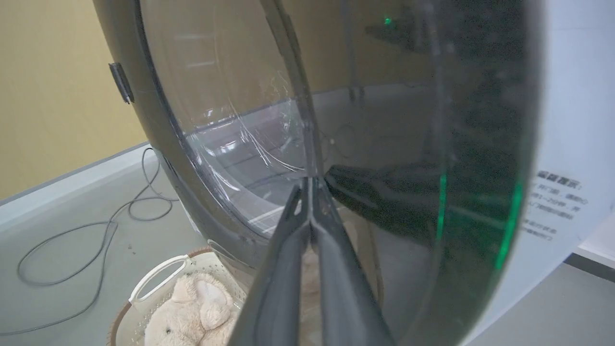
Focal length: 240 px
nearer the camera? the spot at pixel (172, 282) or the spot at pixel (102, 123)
The spot at pixel (172, 282).
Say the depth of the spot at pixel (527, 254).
About 6.2 inches.
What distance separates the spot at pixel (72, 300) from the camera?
About 21.7 inches.
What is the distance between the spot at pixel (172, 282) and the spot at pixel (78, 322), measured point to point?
About 12.0 inches.
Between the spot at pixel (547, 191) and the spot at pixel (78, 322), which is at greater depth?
The spot at pixel (78, 322).
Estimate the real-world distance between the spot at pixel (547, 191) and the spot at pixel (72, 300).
About 35.1 inches.
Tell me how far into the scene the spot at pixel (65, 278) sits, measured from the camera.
About 23.4 inches.
